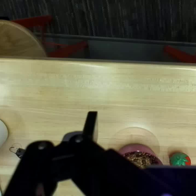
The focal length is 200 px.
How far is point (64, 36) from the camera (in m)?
1.300
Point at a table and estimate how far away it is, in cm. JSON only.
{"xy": [116, 92], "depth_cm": 41.9}
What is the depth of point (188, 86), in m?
0.410
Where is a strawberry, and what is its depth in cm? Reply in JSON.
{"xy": [180, 159], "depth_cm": 42.8}
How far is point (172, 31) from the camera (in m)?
1.259
